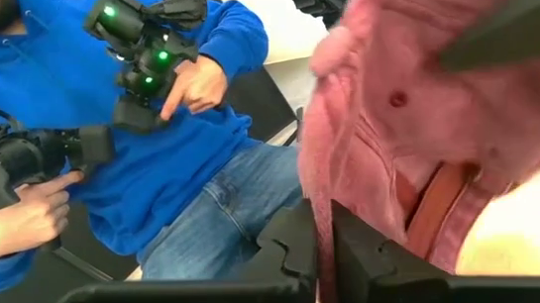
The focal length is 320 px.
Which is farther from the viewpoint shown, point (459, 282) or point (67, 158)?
point (67, 158)

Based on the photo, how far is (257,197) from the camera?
0.628m

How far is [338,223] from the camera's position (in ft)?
0.272

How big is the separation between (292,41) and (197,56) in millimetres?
3076

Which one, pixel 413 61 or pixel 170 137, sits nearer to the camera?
pixel 413 61

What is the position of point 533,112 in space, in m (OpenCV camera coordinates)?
(0.114, -0.017, 0.131)

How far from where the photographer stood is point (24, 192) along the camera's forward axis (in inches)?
19.90

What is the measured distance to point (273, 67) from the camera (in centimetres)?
383.8

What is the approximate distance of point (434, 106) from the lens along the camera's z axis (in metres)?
0.142

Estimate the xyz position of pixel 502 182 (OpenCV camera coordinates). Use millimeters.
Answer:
(115, 15, 151)

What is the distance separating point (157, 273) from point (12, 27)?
0.511 m

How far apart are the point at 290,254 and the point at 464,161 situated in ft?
0.420

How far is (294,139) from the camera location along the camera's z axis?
7.938 feet

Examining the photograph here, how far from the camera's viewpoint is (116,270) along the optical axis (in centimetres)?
216.2

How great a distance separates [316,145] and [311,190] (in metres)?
0.014

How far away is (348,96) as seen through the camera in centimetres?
9.9

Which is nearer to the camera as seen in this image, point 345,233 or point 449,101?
point 345,233
